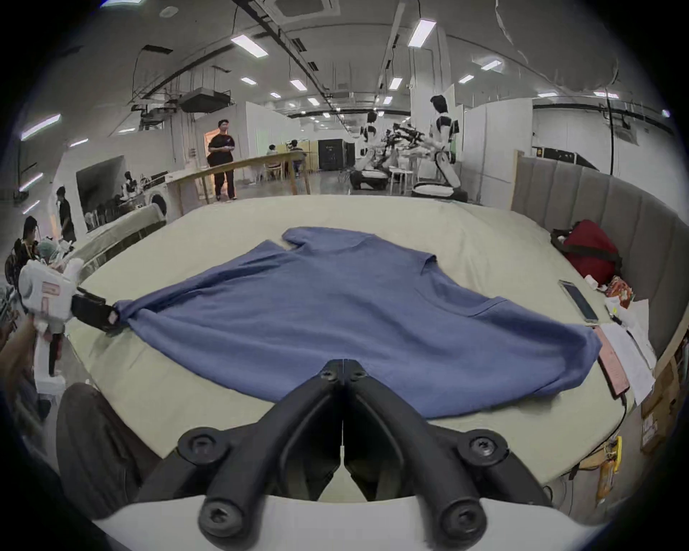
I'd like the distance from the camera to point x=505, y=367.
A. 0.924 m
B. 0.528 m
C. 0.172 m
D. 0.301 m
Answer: C.
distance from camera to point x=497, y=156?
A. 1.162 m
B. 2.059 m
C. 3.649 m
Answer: B.
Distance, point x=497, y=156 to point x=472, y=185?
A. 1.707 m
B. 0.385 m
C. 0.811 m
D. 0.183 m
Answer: C.
